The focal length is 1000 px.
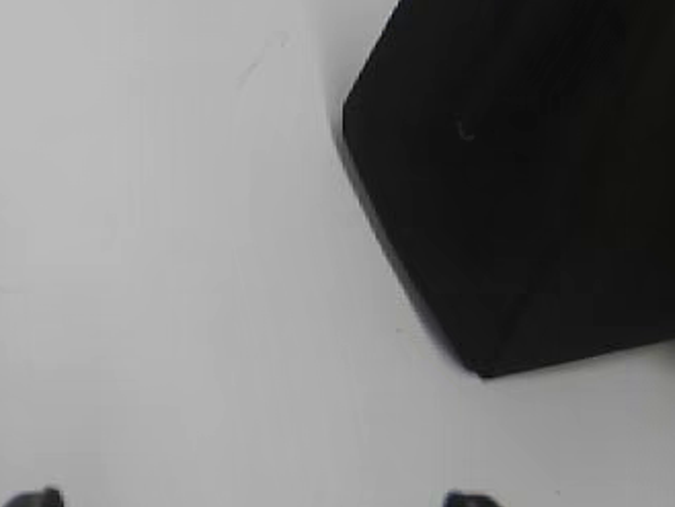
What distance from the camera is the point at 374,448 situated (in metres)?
0.401

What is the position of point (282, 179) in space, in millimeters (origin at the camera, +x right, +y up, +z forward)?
(-27, 36, 486)

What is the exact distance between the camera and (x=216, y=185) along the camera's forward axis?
1.562 ft

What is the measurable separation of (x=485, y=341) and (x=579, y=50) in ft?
0.403

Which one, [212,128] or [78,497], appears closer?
[78,497]

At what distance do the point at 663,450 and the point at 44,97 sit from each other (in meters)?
0.327

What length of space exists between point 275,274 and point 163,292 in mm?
52

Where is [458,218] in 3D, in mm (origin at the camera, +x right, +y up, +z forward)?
(48, 14, 412)

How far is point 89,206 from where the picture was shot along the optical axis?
45.4 centimetres

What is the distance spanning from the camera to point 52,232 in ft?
1.443

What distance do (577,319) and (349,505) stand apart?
0.114m

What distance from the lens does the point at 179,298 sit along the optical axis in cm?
43.0

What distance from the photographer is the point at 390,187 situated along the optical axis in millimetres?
459

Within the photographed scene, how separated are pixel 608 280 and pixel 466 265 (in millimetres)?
55

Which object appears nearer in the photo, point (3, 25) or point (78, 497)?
point (78, 497)

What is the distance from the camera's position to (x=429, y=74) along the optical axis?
419 millimetres

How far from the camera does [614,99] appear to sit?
0.334 m

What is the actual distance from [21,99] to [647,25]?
301 mm

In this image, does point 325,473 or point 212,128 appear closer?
point 325,473

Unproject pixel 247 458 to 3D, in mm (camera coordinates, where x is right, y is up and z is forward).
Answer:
(-35, -80, 387)

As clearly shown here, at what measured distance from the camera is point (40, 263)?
42.8cm
